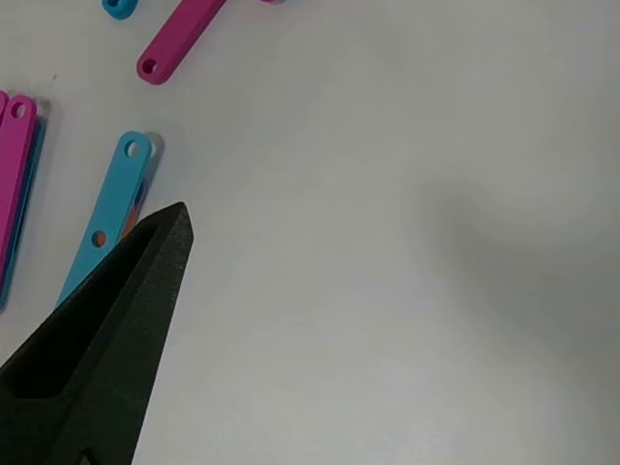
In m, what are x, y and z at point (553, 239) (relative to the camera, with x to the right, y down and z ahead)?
(0.109, 0.003, 0.253)

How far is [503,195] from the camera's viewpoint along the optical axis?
0.864 ft

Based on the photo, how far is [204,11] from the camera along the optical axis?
1.067 ft

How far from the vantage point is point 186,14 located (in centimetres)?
32.8

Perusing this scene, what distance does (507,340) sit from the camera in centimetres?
25.2

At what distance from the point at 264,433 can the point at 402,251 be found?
0.358 feet

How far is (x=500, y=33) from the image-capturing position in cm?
27.7

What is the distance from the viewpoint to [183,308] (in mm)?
311

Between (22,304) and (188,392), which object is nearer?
(188,392)

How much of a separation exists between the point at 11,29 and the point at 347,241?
258 millimetres

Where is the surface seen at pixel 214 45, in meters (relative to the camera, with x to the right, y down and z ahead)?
(-0.051, -0.102, 0.331)

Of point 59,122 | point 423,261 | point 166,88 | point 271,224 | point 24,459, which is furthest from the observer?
point 59,122

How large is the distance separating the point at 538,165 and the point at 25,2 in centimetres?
32.3

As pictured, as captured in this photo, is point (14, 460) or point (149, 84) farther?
point (149, 84)

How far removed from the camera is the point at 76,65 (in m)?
0.361

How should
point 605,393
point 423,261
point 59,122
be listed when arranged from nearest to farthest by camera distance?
point 605,393 < point 423,261 < point 59,122

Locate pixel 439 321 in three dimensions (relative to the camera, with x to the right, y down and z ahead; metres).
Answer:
(0.059, 0.041, 0.264)

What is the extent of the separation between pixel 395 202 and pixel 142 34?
0.180 meters

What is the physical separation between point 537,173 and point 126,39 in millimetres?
242

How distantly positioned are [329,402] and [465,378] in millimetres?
65

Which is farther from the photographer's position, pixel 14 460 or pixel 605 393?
pixel 605 393

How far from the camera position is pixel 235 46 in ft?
1.070

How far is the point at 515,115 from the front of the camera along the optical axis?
26.8 centimetres
